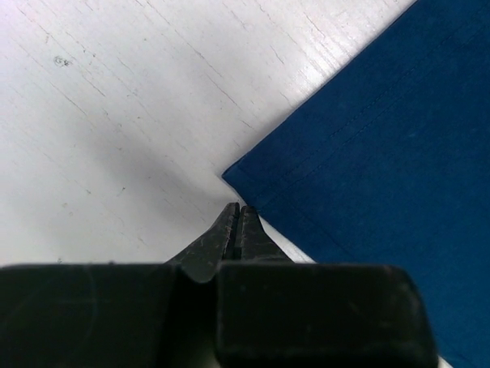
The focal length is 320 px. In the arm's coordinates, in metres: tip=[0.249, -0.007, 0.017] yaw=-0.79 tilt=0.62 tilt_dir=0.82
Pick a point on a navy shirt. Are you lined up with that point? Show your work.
Navy shirt: pixel (389, 141)
Spot straight below the gripper: (242, 208)
Gap right in the image ~ 0.064 m
Gap up in the image ~ 0.034 m
Image right, in the arm's axes = (cos(yaw), sin(yaw)) = (cos(-0.79), sin(-0.79)) = (0.704, -0.710)
Image up, in the arm's axes = (-sin(yaw), cos(yaw)) = (0.710, 0.704)
Move = gap right * image right + gap up * image up = 0.064 * (0.704, -0.710) + 0.034 * (0.710, 0.704) = (0.069, -0.022) m
Goal = tip + move = (0.249, -0.007) + (0.069, -0.022) = (0.318, -0.029) m
Distance to move = sqrt(0.069**2 + (-0.022)**2) = 0.072 m
Lined up (within 0.02 m)? 0.072 >= 0.02, so no
